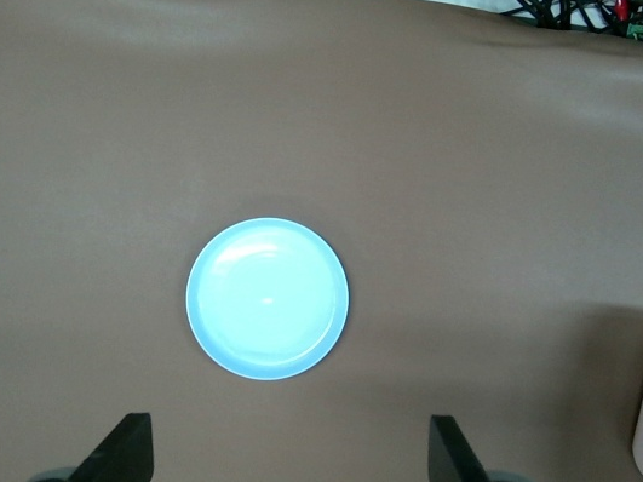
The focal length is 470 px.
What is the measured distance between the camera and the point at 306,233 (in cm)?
54.3

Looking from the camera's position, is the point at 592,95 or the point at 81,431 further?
the point at 592,95

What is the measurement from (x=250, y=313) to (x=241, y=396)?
0.324 ft

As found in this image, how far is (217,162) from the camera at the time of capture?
564mm

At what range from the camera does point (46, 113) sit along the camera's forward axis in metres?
0.56

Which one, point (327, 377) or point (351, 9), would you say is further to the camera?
point (351, 9)

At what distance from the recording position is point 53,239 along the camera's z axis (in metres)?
0.55

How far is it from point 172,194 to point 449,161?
33.4cm

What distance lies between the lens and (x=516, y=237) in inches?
22.15

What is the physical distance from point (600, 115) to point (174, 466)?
0.66 metres

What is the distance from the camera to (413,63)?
1.897ft

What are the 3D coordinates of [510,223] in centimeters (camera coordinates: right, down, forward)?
(22.6, -2.1, 56.4)

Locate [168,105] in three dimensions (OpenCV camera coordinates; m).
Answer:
(-0.183, -0.161, 0.568)

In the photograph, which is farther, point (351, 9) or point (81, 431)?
point (351, 9)

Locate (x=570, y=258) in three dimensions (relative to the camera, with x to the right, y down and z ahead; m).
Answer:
(0.300, 0.021, 0.562)

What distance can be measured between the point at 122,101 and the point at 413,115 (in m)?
0.35

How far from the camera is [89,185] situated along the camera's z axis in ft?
1.83

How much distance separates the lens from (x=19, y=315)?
1.786 feet

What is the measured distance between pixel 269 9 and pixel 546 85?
35.0 centimetres

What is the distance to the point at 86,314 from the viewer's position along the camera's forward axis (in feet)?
1.79

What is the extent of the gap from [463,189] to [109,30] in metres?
0.47
